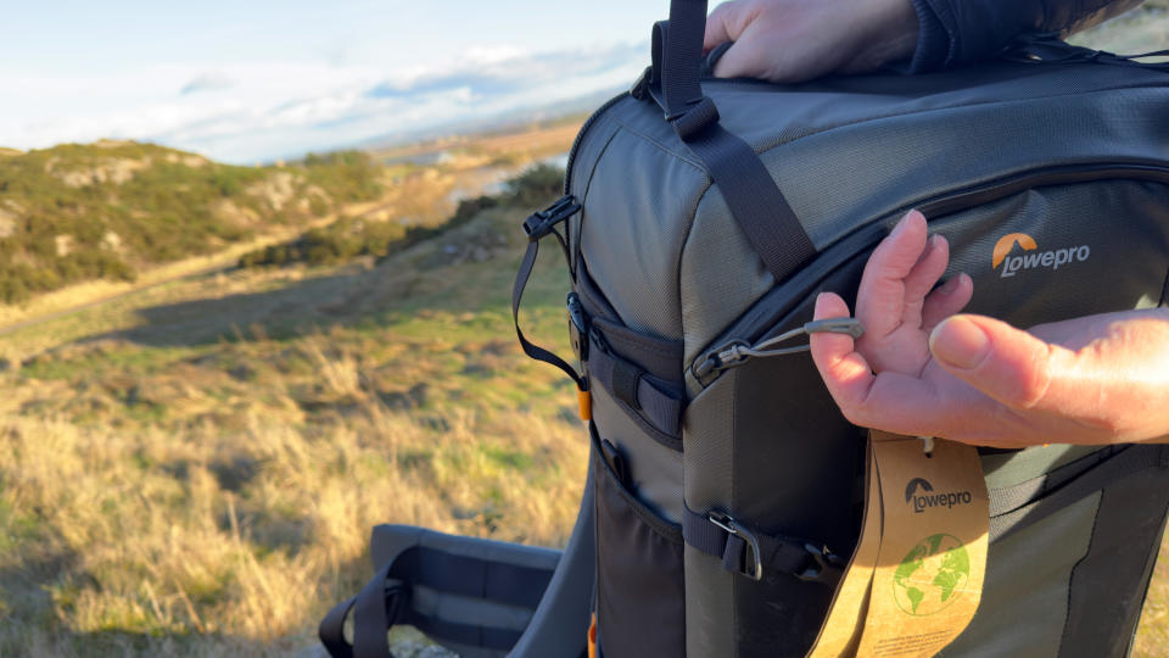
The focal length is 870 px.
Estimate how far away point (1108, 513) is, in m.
0.519
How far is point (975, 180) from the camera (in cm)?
41.4
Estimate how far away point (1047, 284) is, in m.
0.433
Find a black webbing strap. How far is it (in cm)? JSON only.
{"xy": [524, 274], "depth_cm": 57.7}
